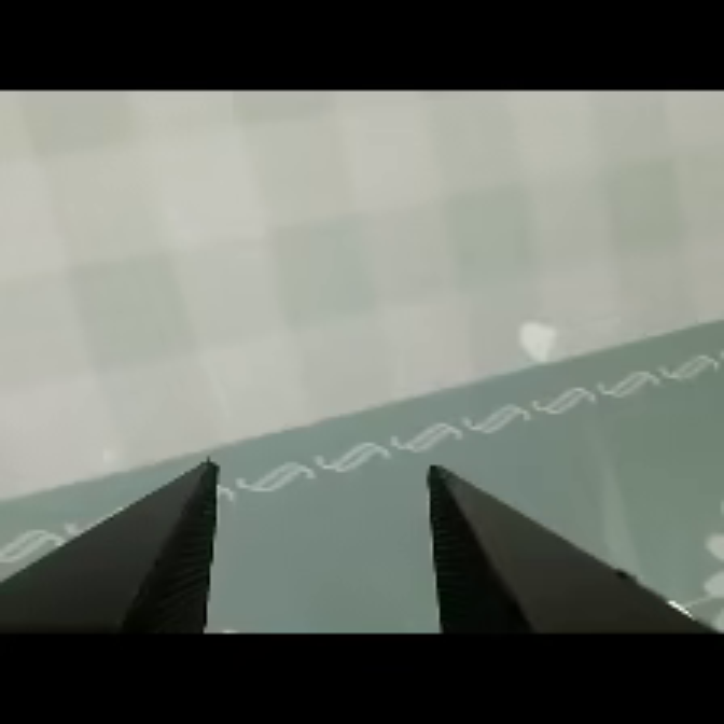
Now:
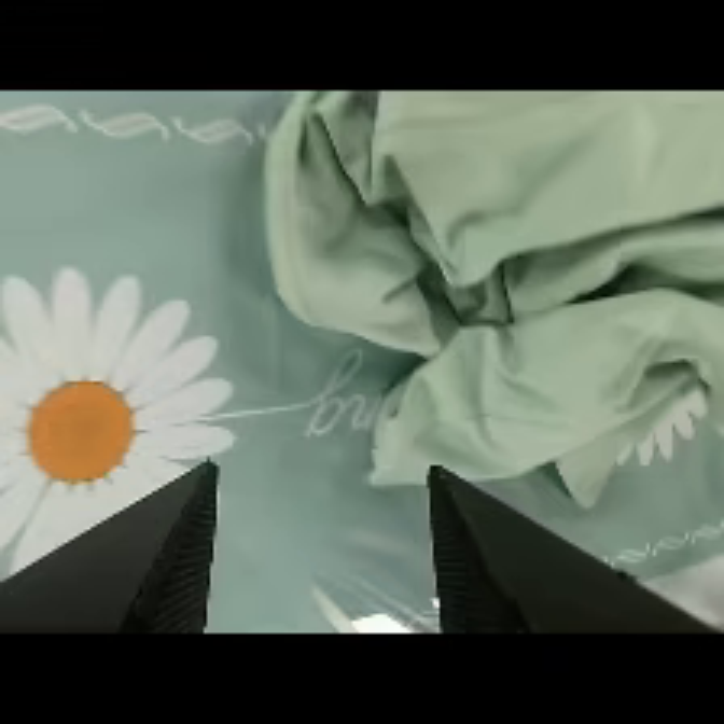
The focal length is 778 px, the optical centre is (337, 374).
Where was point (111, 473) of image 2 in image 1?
out of view
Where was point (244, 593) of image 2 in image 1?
out of view
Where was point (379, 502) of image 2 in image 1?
out of view
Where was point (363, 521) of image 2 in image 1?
out of view
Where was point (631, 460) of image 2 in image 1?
out of view
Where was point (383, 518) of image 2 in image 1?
out of view
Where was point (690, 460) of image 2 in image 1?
out of view
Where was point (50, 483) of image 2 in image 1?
out of view
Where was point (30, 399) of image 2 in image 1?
out of view
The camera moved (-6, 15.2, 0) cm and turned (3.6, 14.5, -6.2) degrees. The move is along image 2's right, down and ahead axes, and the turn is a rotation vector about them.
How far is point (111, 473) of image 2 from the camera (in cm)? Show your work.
Same point in image 1: out of view, so can't triangulate
Depth ≈ 29.4 cm
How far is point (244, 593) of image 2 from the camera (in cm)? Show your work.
Same point in image 1: out of view, so can't triangulate
Depth ≈ 32.4 cm
